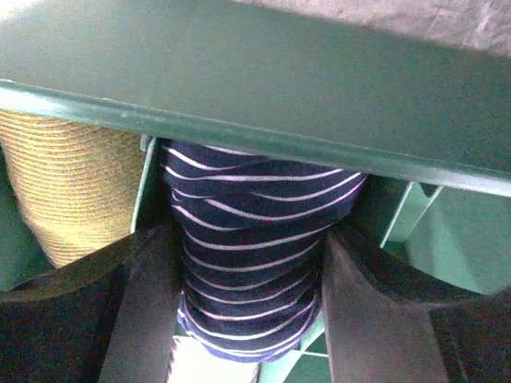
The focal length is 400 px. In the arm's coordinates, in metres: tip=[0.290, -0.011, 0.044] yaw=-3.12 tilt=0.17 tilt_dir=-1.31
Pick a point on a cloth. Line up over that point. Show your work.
Cloth: pixel (256, 204)
Spot straight below the gripper: (250, 210)
Error right in the picture ≈ 0.006 m
Error up in the picture ≈ 0.035 m
Picture right, in the arm's axes = (cos(yaw), sin(yaw)) = (cos(-3.12), sin(-3.12)) = (-1.000, -0.022)
Picture up, in the arm's axes = (-sin(yaw), cos(yaw)) = (0.022, -1.000)
Move = error right * picture right + error up * picture up = 0.006 * (-1.000, -0.022) + 0.035 * (0.022, -1.000) = (-0.005, -0.035) m
Target = tip + move = (0.290, -0.011) + (-0.005, -0.035) = (0.285, -0.046) m
Distance to move = sqrt((-0.005)^2 + (-0.035)^2) = 0.035 m
Already lined up (within 0.02 m)? 0.035 >= 0.02, so no
